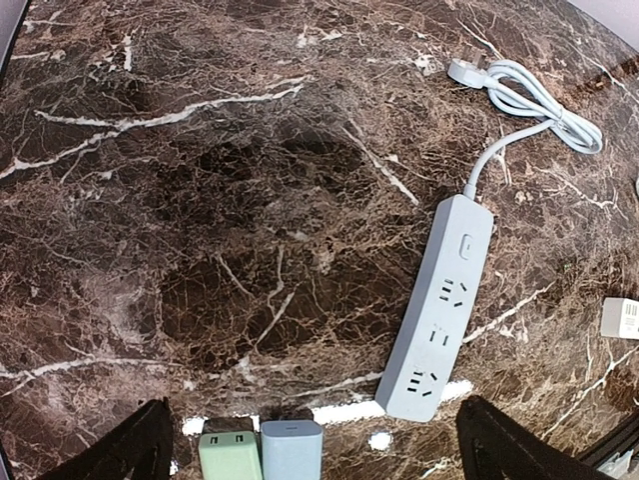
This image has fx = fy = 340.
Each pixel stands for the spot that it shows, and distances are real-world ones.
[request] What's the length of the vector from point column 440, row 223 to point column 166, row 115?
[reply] Around 22.4 cm
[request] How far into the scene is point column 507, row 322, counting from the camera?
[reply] Around 27.7 cm
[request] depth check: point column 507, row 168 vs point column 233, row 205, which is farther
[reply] Point column 507, row 168
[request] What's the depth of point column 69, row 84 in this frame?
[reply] Around 21.5 cm
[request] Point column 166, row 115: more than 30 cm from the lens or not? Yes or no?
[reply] No
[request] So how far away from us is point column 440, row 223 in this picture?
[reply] Around 24.9 cm
